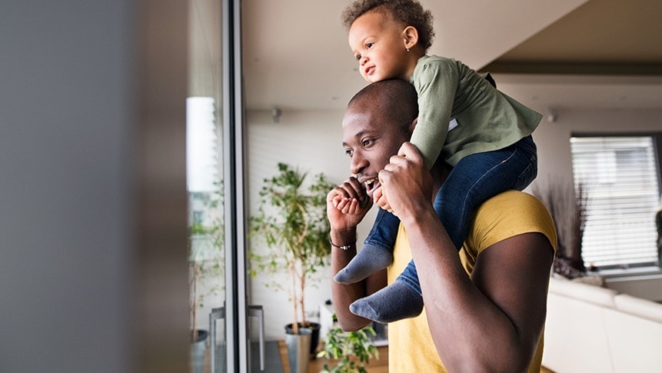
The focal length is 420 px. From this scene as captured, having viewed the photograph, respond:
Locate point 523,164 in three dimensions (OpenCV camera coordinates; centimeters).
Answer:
(30, -3, 65)

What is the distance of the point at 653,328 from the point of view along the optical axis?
2.22m

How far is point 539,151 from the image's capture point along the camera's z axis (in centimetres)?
493

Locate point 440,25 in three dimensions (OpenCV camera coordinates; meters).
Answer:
(0.67, -0.97, 2.54)

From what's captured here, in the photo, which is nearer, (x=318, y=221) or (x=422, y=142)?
(x=422, y=142)

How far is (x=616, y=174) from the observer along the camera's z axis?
5.29 meters

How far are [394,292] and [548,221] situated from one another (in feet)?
0.84

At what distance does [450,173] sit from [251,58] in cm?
279

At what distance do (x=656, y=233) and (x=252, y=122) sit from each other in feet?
16.8

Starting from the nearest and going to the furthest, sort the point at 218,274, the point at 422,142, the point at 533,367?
the point at 422,142, the point at 533,367, the point at 218,274

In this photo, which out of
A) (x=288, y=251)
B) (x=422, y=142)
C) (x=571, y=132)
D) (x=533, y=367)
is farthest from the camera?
(x=571, y=132)

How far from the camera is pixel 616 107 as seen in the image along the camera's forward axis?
5.13 metres

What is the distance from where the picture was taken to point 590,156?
5191mm

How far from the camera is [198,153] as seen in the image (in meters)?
0.63

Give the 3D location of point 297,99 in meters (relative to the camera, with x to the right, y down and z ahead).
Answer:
(-0.35, -0.89, 4.32)

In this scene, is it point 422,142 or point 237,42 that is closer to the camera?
point 422,142

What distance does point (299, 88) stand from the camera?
392 centimetres

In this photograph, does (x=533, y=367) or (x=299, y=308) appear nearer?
(x=533, y=367)

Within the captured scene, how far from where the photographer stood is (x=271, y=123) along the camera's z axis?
15.4 feet

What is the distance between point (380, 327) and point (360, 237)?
3.08 ft

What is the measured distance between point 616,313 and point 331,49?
2436mm

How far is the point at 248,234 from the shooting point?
4332 millimetres

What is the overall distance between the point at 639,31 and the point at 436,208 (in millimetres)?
3707
